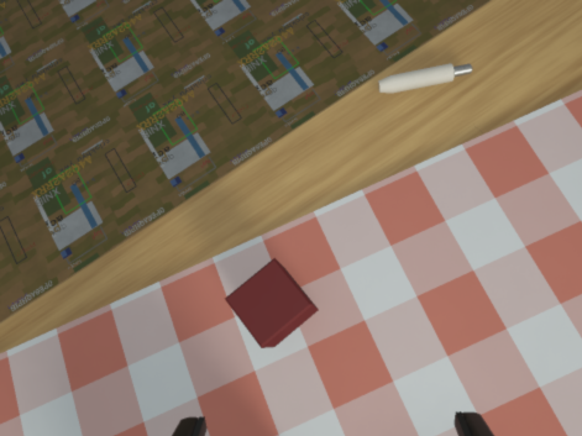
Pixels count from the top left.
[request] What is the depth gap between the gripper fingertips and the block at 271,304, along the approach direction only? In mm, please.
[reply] 60 millimeters
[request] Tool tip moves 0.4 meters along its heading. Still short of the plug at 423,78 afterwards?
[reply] No
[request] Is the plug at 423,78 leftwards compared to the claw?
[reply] No
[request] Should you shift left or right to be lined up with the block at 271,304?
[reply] Left
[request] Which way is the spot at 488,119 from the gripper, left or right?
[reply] Right
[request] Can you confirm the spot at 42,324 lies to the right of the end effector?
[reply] No
